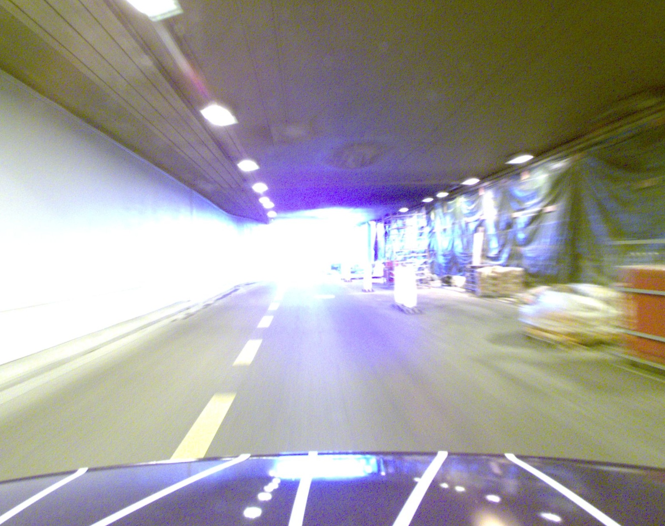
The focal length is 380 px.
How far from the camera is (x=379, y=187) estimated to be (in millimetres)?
16204

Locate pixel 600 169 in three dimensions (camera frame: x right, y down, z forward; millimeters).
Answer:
(6535, -2289, 9791)

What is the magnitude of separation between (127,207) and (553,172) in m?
11.7

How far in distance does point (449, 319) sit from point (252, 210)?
583 inches

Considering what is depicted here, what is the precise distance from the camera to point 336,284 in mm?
21320

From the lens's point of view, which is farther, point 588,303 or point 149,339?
point 149,339

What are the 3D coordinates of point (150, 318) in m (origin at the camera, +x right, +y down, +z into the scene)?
(-5.07, 1.52, 10.35)

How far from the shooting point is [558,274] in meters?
11.3

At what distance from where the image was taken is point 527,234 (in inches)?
503

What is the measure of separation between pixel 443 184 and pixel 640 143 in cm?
795

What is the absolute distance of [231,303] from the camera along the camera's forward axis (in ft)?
46.6

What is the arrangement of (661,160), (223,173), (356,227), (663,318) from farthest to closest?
(356,227), (223,173), (661,160), (663,318)

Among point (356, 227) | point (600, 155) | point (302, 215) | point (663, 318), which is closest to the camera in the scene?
point (663, 318)

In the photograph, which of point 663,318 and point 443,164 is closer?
point 663,318

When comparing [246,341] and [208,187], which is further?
[208,187]

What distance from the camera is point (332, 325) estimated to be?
9266mm

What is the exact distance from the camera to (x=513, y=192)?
44.7ft

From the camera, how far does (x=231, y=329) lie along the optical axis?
9016 millimetres

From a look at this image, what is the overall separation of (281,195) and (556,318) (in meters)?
13.0

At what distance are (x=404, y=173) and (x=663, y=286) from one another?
9.82 metres

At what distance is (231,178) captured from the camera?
1280cm

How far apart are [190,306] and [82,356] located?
6.24m

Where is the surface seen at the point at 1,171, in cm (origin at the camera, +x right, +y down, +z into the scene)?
(-489, -134, 537)
